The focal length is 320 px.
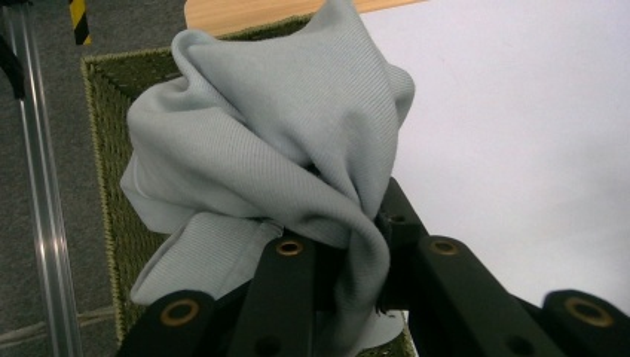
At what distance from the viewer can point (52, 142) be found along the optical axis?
3.656ft

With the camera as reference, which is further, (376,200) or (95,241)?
(95,241)

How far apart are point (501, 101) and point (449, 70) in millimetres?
86

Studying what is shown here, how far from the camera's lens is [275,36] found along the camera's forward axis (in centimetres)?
35.3

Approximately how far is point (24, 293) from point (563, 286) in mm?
1425

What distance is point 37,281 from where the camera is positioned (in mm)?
1040

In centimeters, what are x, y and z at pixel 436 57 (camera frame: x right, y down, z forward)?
(17.4, -17.5, 46.4)

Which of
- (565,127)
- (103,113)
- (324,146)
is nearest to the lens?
(324,146)

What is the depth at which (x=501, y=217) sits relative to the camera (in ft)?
1.426

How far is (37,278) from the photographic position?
1042 mm

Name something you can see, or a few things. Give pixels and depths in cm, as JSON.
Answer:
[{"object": "cloth", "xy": [283, 140], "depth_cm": 8.2}, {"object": "basket", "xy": [100, 156], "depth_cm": 30.6}]

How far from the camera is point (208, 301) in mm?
62

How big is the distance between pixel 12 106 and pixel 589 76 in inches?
62.85

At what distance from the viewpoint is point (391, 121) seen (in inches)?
3.17

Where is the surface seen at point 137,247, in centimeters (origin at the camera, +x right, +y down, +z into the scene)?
(-18.6, 7.2, 33.6)

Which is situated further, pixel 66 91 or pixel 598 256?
pixel 66 91

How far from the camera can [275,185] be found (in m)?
0.077

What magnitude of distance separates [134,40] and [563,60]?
4.098 feet
